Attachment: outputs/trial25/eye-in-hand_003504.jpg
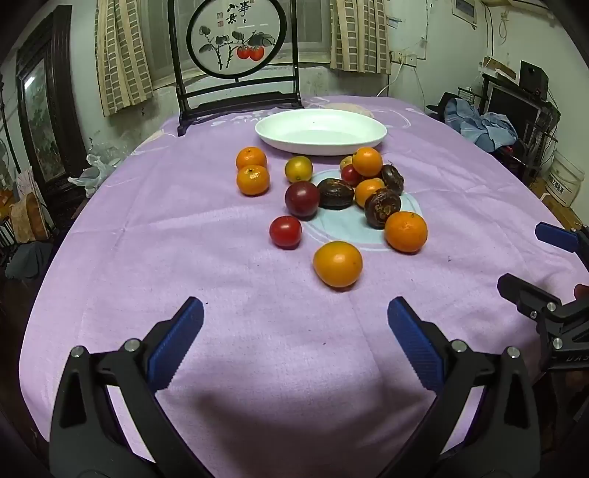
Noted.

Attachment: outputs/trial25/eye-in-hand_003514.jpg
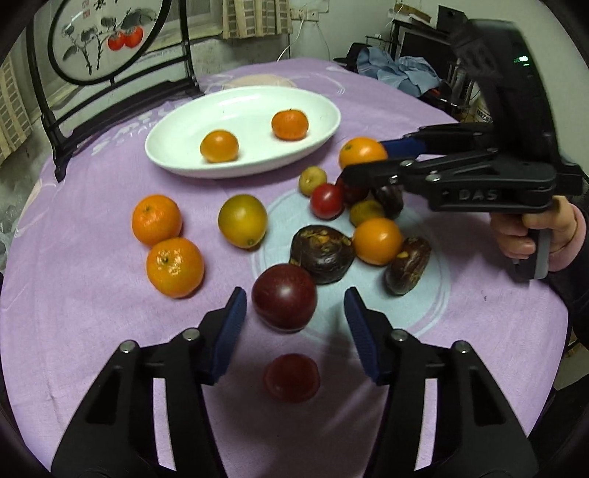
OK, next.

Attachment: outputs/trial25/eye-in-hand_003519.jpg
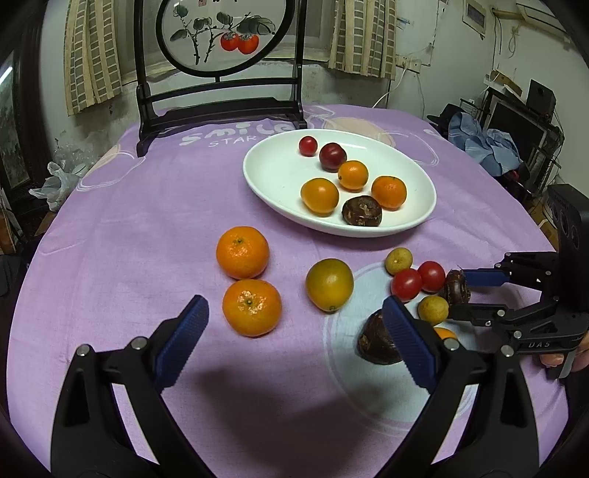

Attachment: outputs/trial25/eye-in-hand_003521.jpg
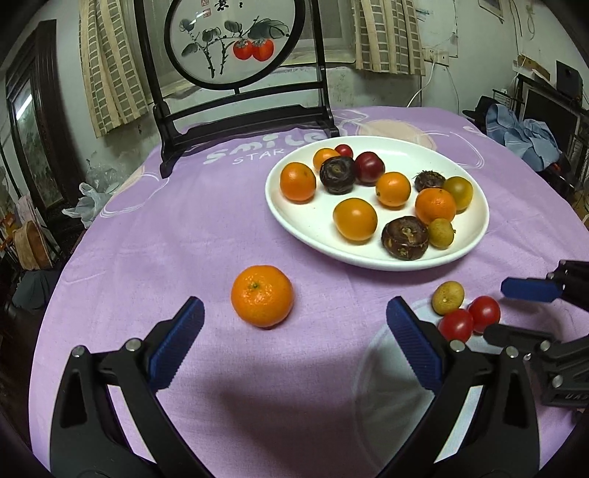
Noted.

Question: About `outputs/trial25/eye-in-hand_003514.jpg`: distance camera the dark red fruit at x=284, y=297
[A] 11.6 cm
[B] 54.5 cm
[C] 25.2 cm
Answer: [A] 11.6 cm

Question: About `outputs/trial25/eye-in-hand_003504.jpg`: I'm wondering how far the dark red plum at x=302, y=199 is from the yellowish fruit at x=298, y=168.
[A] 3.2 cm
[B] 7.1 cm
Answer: [B] 7.1 cm

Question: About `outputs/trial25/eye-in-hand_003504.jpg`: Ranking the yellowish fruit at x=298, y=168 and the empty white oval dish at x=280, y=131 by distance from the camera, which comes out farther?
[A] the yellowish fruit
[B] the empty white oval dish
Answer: [B] the empty white oval dish

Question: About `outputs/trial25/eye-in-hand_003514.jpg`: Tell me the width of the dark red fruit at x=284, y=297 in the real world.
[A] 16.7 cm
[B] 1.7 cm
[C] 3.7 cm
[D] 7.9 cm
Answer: [C] 3.7 cm

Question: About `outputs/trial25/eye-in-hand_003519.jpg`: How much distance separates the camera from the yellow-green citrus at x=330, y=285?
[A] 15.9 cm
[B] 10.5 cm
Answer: [A] 15.9 cm

